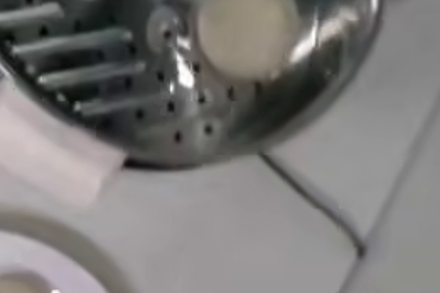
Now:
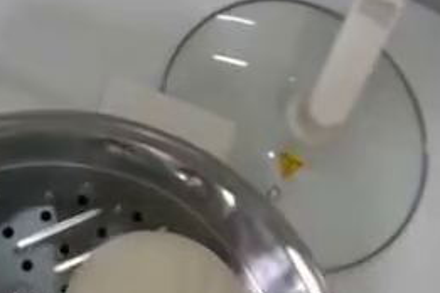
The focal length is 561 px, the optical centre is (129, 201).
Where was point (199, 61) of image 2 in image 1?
out of view
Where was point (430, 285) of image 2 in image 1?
[416, 43]
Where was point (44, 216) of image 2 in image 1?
out of view
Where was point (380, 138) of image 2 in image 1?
out of view
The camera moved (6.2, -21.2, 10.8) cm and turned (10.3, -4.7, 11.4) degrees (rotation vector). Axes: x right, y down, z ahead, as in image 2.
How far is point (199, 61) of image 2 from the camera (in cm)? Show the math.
Match in image 1: out of view, so can't triangulate
Estimated depth ~ 55.3 cm
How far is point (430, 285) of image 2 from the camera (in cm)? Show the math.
Match in image 1: (416, 43)
Lens distortion: small
Corrected for the turn = (416, 43) rotated by (-10.3, 4.7, -11.4) degrees = (435, 85)
Shift in y = 85 - 285 = -200 px
Pixels from centre = 85 - 201 = -116 px
Depth = (focal length * move down - pixels from centre * move ahead) / shift = (561 * (-21.2) - (-116) * 10.8) / (-200) = (-11893.2 - (-1252.8)) / (-200) = -10640.4 / (-200) = 53.2 cm
